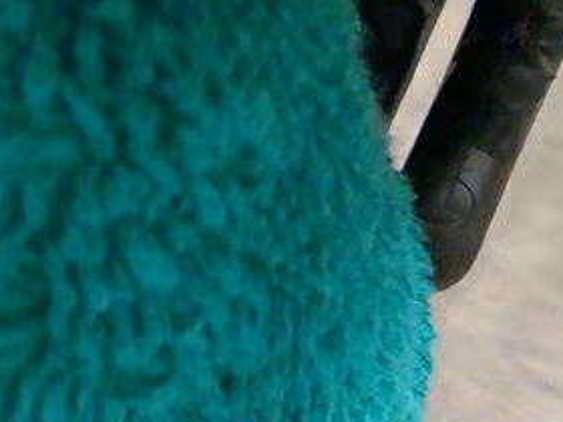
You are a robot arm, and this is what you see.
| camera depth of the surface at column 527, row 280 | 57 centimetres |
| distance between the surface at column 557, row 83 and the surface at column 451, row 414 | 24 centimetres |
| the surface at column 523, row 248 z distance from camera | 57 centimetres |
